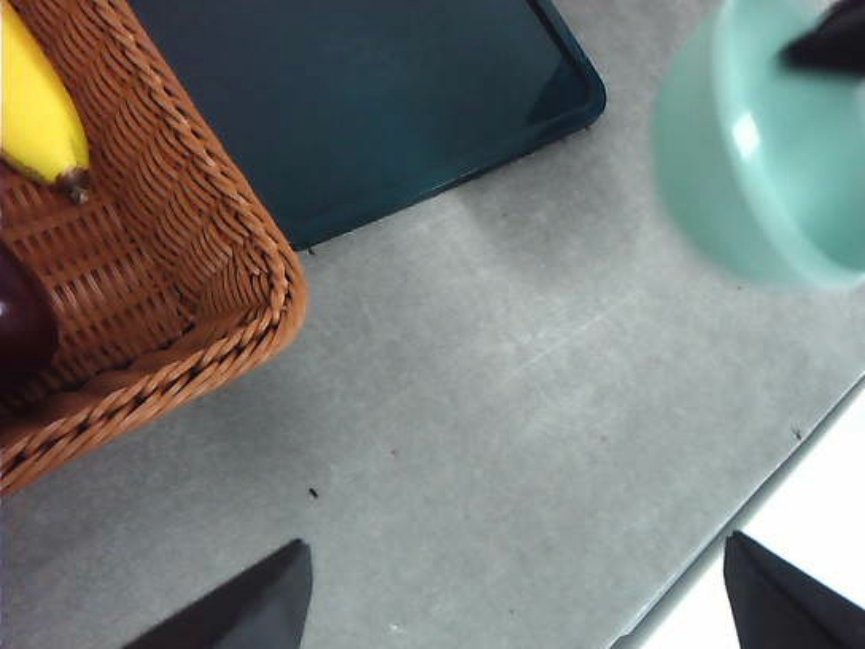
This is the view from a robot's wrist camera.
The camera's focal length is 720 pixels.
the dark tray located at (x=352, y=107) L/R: left
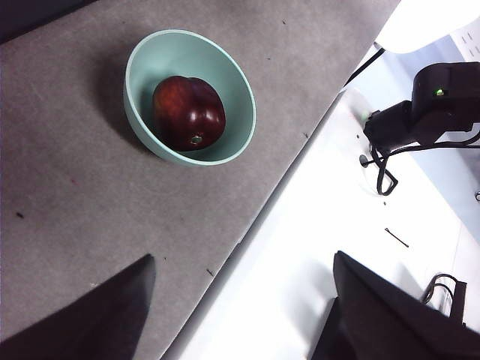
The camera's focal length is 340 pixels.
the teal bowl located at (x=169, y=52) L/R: left
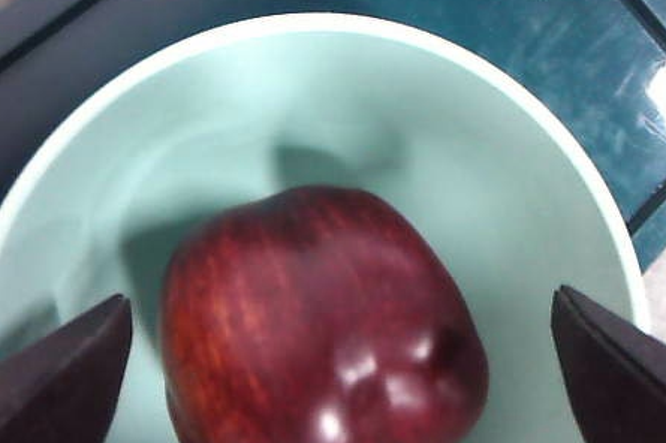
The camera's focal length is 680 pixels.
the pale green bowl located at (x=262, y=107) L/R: left
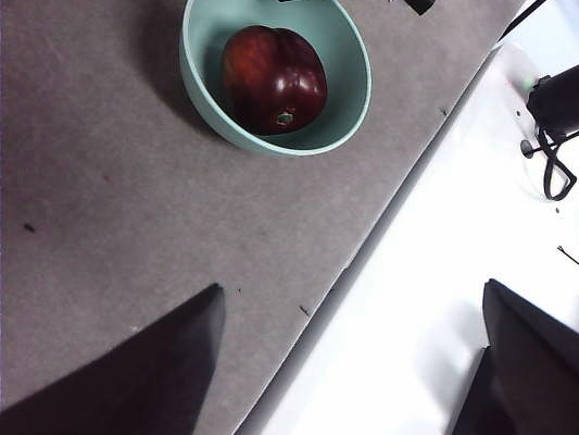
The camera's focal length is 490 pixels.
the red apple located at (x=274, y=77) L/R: left
